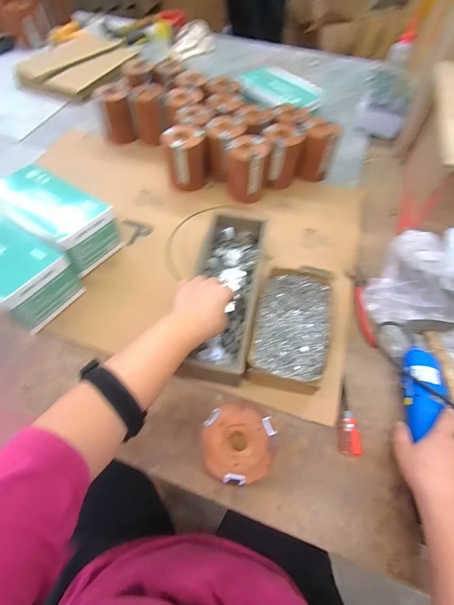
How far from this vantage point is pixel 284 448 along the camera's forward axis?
0.394 m

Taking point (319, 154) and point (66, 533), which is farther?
point (319, 154)

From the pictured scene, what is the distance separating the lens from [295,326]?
1.447 feet

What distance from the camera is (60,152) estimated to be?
0.698 metres

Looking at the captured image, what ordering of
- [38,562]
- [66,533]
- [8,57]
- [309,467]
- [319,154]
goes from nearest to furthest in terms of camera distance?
[38,562] → [66,533] → [309,467] → [319,154] → [8,57]

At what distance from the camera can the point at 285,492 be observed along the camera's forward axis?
368 millimetres

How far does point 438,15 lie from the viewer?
75.0cm

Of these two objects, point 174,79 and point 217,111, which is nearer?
point 217,111

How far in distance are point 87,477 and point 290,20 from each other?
174.0cm

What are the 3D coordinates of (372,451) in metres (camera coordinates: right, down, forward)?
(0.188, 0.192, 0.384)

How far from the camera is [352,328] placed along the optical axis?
1.560 feet

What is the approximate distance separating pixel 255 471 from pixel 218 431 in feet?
0.167

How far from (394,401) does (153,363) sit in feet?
1.107

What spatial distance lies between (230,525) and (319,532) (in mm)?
195

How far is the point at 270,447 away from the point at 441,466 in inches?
7.44

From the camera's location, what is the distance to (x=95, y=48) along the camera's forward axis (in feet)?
2.895

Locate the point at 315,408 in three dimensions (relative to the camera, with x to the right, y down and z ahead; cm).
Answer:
(12.1, 14.5, 40.8)

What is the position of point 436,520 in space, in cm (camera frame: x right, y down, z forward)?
(20.1, 21.0, 28.6)

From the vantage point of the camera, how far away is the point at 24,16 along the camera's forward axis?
36.69 inches

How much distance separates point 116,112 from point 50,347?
52.5 centimetres

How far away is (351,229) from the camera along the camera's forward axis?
0.584 metres

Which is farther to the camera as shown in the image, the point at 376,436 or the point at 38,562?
the point at 376,436

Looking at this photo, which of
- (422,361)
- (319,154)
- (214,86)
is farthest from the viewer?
(214,86)
